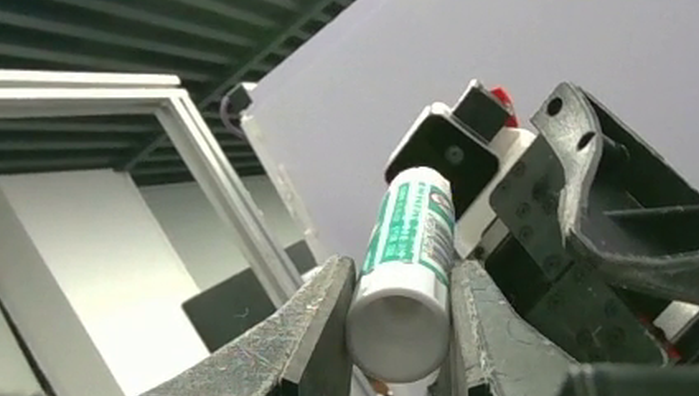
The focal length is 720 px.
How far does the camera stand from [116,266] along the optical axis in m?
3.571

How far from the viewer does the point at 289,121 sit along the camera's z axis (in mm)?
880

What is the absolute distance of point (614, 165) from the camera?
0.791ft

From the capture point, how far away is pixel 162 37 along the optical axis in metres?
3.250

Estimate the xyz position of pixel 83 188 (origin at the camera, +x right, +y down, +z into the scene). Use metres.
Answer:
(-1.308, -0.047, 3.728)

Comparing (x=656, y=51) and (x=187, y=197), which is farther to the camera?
(x=187, y=197)

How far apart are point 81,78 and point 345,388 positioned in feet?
2.280

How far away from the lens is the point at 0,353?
3.274 m

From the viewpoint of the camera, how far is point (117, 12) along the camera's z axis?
2.906m

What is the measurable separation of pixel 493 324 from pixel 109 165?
4.055 metres

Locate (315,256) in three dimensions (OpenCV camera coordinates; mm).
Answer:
(-38, 70, 873)

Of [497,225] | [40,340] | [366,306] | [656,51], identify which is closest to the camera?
[366,306]

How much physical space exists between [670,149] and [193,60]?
307.8 cm

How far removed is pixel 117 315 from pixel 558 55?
304.9 cm

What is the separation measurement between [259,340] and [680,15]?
65.1 centimetres

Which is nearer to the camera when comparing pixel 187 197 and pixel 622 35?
pixel 622 35

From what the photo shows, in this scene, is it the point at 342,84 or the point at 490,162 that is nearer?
the point at 490,162

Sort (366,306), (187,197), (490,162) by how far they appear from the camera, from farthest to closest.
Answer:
(187,197), (490,162), (366,306)

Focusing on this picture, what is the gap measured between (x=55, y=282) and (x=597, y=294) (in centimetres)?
334.9

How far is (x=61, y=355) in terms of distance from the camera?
10.830 feet

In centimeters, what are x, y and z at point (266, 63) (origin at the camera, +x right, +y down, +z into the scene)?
(-42.8, -71.1, 384.4)

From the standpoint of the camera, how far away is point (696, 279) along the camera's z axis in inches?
7.71

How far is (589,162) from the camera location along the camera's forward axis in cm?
21.5
